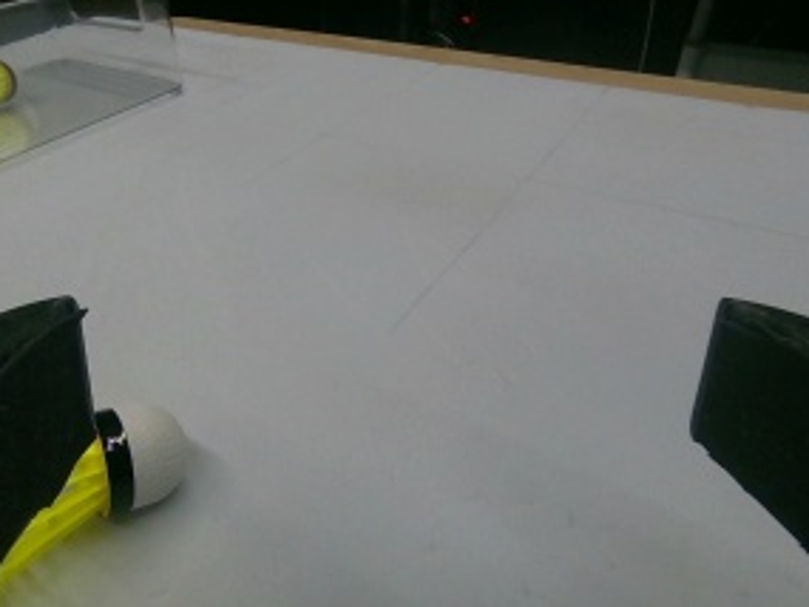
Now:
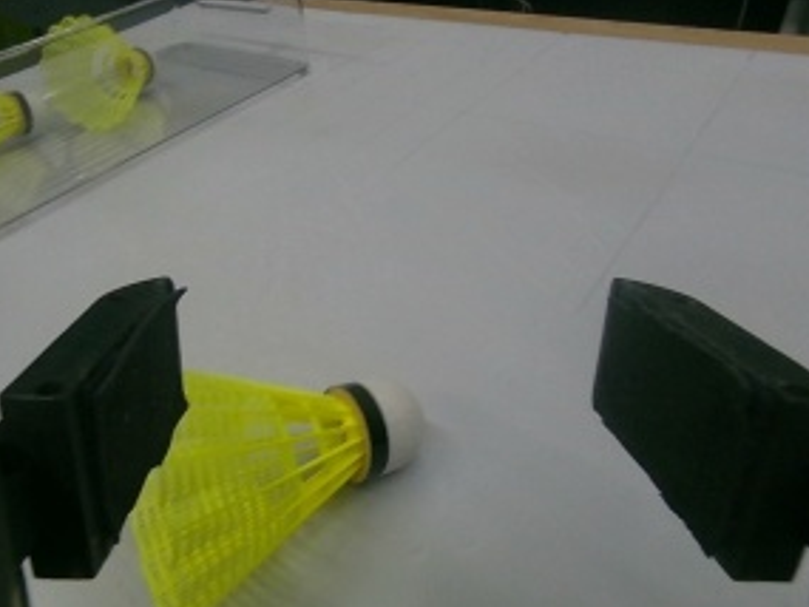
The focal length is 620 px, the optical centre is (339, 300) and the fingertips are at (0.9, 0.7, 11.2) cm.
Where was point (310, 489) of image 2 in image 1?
[41, 529]
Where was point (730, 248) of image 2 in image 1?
[550, 271]
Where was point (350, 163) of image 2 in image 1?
[200, 182]
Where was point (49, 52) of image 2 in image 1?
out of view
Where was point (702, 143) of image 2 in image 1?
[544, 170]
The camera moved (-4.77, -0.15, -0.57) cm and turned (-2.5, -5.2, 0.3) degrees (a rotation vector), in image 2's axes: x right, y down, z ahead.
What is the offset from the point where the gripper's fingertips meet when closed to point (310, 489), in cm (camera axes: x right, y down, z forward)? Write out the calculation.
Match in image 1: (41, 529)
Lens distortion: small
Without the rotation = (41, 529) rotated by (2.5, 5.2, -0.3) degrees = (112, 492)
Shift in x = 112 - 310 = -198 px
Pixels from centre = 112 - 339 = -227 px
Depth = (focal length × move right - pixels from centre × move ahead) / shift = (620 × (-4.77) - (-227) × (-0.57)) / (-198) = (-2957.4 - 129.39) / (-198) = -3086.79 / (-198) = 15.6 cm
Right of the camera = (x - centre x) × depth / focal length = (310 - 339) × 15.6 / 620 = -0.7 cm
Down from the camera = (y - centre y) × depth / focal length = (489 - 300) × 15.6 / 620 = 4.8 cm
Offset = (right, down, depth) - fingertips = (-0.7, 4.8, 15.6) - (0.9, 0.7, 11.2) = (-1.6, 4.1, 4.4) cm
Between the fingers? no
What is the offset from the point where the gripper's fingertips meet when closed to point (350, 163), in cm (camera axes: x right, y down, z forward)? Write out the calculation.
Match in image 1: (200, 182)
Lens distortion: small
Without the rotation = (200, 182) rotated by (2.5, 5.2, -0.3) degrees = (256, 156)
Shift in x = 256 - 350 = -94 px
Pixels from centre = 256 - 339 = -83 px
Depth = (focal length × move right - pixels from centre × move ahead) / shift = (620 × (-4.77) - (-83) × (-0.57)) / (-94) = (-2957.4 - 47.31) / (-94) = -3004.71 / (-94) = 32.0 cm
Right of the camera = (x - centre x) × depth / focal length = (350 - 339) × 32.0 / 620 = 0.6 cm
Down from the camera = (y - centre y) × depth / focal length = (163 - 300) × 32.0 / 620 = -7.1 cm
Offset = (right, down, depth) - fingertips = (0.6, -7.1, 32.0) - (0.9, 0.7, 11.2) = (-0.3, -7.8, 20.8) cm
Between the fingers? no
